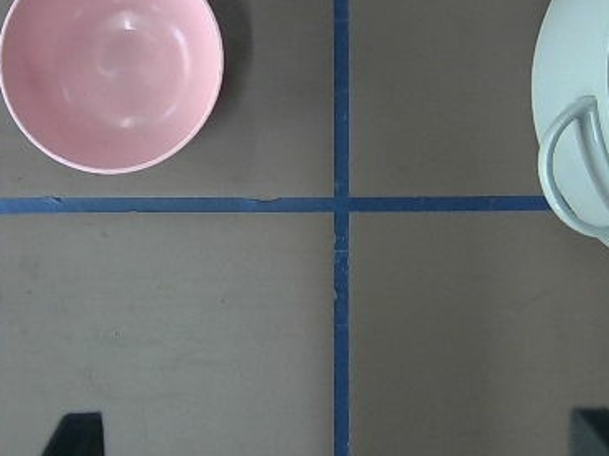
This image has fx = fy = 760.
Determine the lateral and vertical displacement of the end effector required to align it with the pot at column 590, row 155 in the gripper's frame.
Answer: Right: 5.8 in and up: 1.3 in.
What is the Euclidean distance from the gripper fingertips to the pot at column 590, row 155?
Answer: Roughly 10.9 in.
